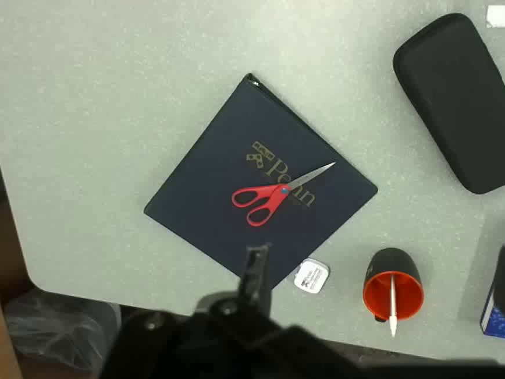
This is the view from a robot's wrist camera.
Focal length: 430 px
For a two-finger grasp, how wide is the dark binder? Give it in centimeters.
26.3cm
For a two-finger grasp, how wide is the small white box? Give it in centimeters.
5.3cm
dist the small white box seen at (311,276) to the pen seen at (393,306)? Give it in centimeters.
15.2cm
